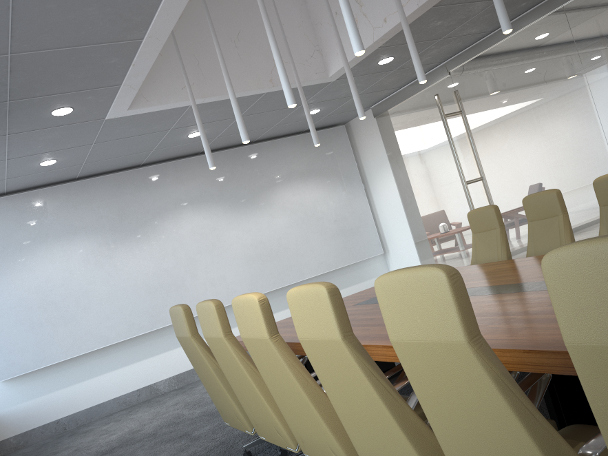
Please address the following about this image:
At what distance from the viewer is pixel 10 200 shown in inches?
338

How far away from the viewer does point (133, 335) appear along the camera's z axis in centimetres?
904

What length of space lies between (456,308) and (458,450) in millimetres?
709

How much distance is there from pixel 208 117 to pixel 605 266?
6.89 metres

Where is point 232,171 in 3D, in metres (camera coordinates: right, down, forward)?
(-1.20, -0.95, 10.17)

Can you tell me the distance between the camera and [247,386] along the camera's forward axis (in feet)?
13.7

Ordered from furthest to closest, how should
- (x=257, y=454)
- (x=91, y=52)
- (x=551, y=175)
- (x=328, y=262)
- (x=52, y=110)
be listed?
(x=328, y=262) → (x=551, y=175) → (x=52, y=110) → (x=257, y=454) → (x=91, y=52)

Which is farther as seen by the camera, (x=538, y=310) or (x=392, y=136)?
(x=392, y=136)

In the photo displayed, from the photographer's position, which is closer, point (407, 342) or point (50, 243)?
point (407, 342)

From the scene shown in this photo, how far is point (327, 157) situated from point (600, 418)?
955cm

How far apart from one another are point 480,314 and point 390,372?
24.7 inches

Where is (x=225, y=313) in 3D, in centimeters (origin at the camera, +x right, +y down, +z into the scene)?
(-53, 58, 411)

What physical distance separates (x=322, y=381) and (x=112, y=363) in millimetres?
6789

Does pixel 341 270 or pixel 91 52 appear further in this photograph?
pixel 341 270

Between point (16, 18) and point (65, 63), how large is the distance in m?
0.93

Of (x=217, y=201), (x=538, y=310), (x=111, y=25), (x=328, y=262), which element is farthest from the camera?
(x=328, y=262)

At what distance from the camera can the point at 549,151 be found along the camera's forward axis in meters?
7.78

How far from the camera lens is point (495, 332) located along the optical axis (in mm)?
3062

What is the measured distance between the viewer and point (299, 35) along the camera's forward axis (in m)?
7.60

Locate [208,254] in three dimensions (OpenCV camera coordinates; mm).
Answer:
(-1525, 425, 9763)

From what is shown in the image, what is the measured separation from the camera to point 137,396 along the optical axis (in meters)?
9.13

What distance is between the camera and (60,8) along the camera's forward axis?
12.8ft

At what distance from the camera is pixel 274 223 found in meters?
10.4
